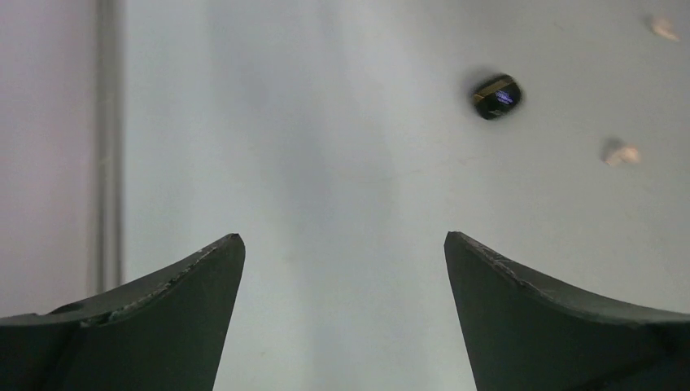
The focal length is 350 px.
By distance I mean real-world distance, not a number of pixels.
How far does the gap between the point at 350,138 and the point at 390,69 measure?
98mm

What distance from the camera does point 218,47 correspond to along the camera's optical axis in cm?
41.8

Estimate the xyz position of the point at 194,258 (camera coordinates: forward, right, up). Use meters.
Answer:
(0.112, -0.049, -0.020)

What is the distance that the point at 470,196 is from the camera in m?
0.365

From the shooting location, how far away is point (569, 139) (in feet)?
1.243

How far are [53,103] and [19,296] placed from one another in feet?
0.670

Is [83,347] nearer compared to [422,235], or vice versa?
[83,347]

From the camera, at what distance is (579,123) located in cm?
38.3

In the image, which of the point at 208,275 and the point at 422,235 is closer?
the point at 208,275

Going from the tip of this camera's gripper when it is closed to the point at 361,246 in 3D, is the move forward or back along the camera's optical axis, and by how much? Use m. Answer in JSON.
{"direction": "forward", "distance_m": 0.205}

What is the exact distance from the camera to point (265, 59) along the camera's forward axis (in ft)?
1.350

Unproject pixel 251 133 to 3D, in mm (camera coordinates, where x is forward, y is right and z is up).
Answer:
(388, -107, 70)

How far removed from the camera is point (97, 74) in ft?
1.382

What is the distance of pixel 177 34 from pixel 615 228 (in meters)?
0.537

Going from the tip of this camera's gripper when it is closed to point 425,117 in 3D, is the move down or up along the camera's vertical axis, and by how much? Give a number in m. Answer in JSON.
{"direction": "up", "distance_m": 0.106}

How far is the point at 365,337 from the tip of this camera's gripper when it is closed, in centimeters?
21.8

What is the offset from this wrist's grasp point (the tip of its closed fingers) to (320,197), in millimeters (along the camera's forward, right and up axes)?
(219, -27, 17)

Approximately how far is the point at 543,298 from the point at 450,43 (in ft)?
1.301

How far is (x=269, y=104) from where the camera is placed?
396 millimetres

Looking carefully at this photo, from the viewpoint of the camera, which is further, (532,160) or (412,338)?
(532,160)

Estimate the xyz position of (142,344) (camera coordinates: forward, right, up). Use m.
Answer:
(0.078, -0.046, -0.033)

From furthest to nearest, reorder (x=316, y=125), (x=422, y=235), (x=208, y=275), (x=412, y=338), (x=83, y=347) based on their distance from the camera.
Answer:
1. (x=316, y=125)
2. (x=422, y=235)
3. (x=412, y=338)
4. (x=208, y=275)
5. (x=83, y=347)

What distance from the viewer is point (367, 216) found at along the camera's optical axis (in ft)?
1.188

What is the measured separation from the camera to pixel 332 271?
349 millimetres

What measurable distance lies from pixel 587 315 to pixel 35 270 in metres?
0.430

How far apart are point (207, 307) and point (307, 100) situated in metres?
0.318

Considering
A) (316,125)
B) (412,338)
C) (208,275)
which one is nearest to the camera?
(208,275)
